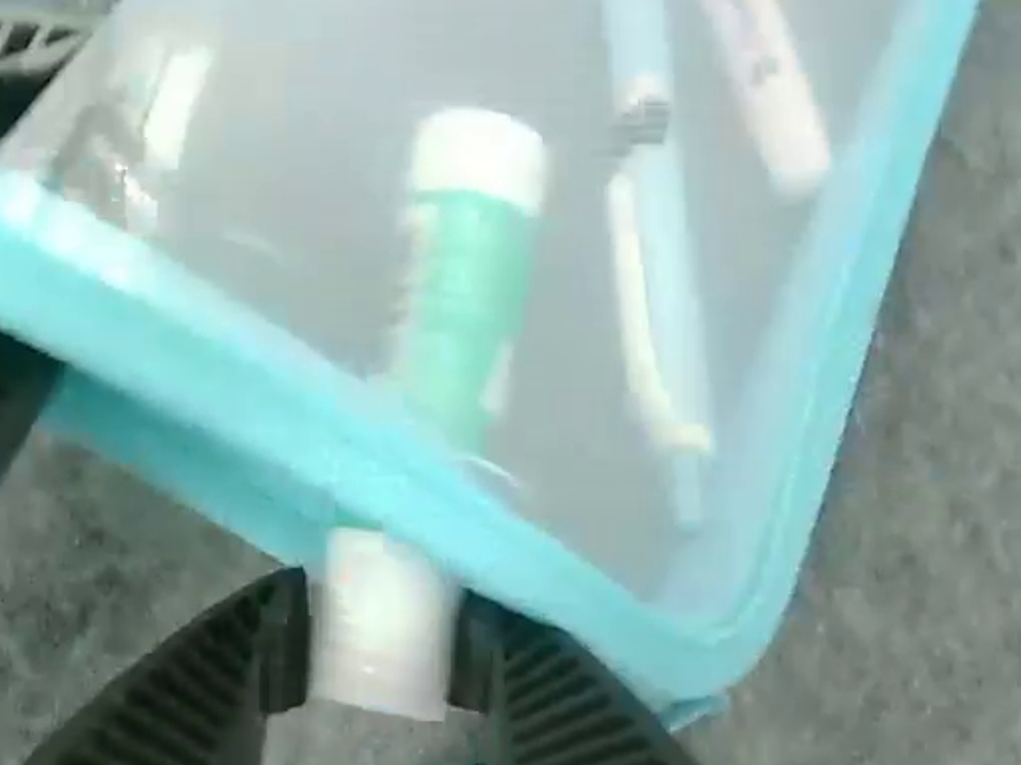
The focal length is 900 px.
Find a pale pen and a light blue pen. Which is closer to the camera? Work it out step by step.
Pale pen: at (762, 68), depth ≈ 21.7 cm
Light blue pen: at (647, 257), depth ≈ 19.6 cm
Depths: 19.6 < 21.7
Closer: light blue pen
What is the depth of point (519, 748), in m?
0.095
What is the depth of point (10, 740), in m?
0.233
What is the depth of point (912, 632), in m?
0.241
